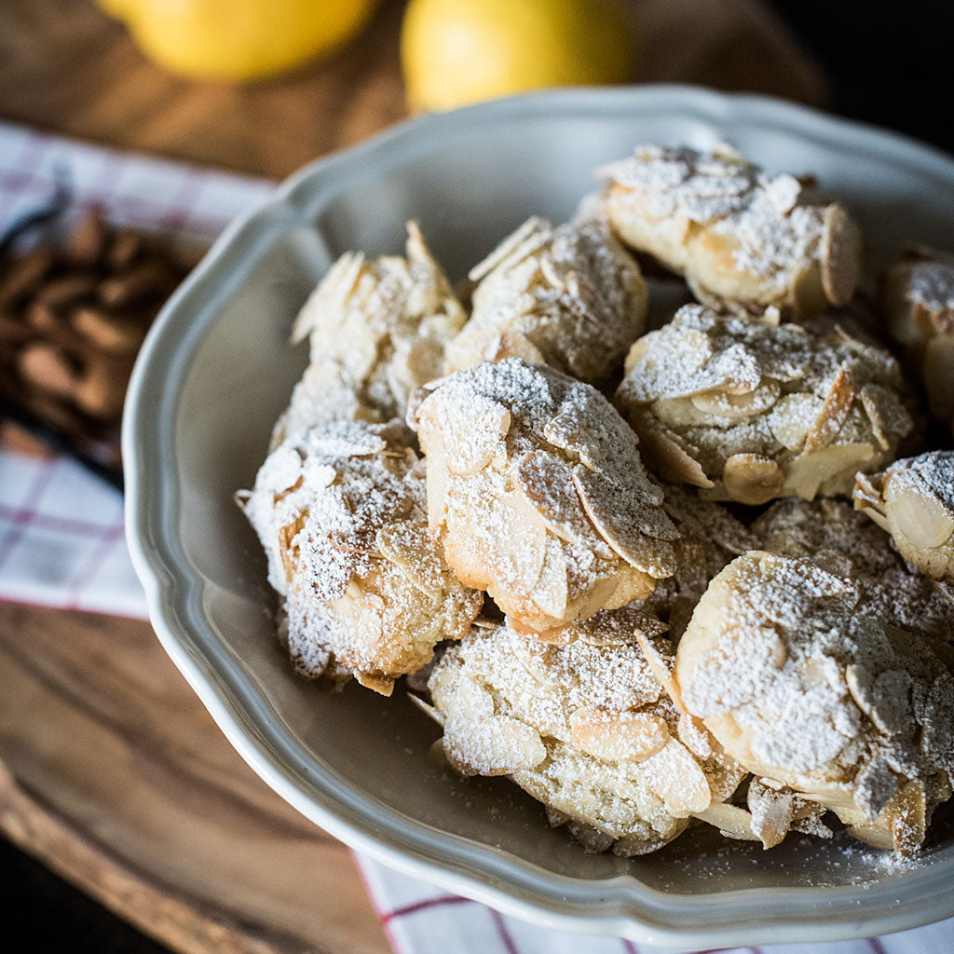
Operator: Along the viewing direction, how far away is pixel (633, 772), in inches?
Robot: Looks like 9.0 inches.
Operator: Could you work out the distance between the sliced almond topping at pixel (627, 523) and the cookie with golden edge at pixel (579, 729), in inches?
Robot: About 1.3 inches.
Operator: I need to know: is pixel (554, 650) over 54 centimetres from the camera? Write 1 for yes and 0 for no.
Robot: 0
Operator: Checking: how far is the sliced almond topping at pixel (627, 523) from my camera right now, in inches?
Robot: It's 8.7 inches away.
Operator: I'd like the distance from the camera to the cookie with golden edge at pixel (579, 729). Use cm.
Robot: The depth is 22.7 centimetres.
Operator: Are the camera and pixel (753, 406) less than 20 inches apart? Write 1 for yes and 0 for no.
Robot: 1
